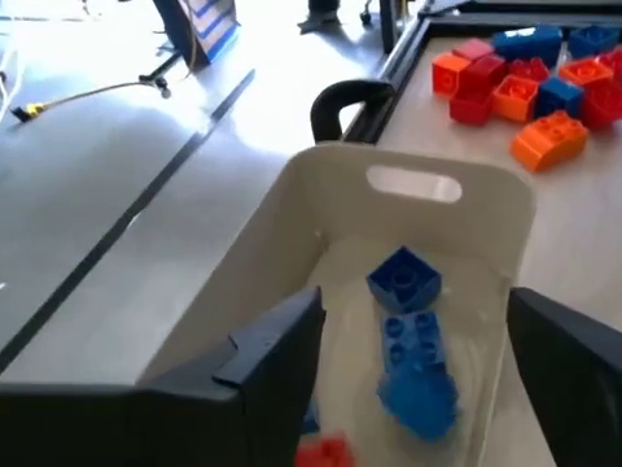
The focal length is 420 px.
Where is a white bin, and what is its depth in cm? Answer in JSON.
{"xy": [360, 200], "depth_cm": 26.9}
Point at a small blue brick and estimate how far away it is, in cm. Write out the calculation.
Position in the image: (404, 280)
Endpoints: (383, 305), (425, 263)
Size in the image = √((425 - 383)² + (305 - 263)²) = 59 px
Actual size ≈ 3.5 cm
Distance from the camera = focal length × actual size / size in the image = 420 × 3.5 / 59 = 24.9 cm
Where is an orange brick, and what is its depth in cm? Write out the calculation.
Position in the image: (548, 143)
Endpoints: (539, 118), (558, 162)
Size in the image = √((558 - 539)² + (162 - 118)²) = 48 px
Actual size ≈ 3.9 cm
Distance from the camera = focal length × actual size / size in the image = 420 × 3.9 / 48 = 34.1 cm
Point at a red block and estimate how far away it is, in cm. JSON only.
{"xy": [609, 103], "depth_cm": 33.9}
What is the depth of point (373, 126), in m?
0.376
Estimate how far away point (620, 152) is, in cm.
32.7
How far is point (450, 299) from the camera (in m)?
0.261
